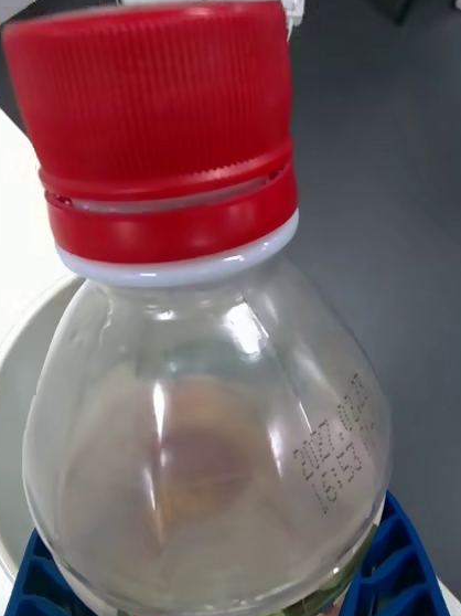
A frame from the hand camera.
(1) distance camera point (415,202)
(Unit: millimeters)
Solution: Approx. 1344 millimeters
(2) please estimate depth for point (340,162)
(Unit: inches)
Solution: Approx. 54.3 inches
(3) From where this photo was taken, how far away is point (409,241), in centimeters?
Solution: Approx. 130.3 centimeters
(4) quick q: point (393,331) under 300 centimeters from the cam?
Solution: Yes
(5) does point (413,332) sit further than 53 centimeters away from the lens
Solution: Yes
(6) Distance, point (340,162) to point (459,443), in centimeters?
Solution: Approx. 88.7 centimeters
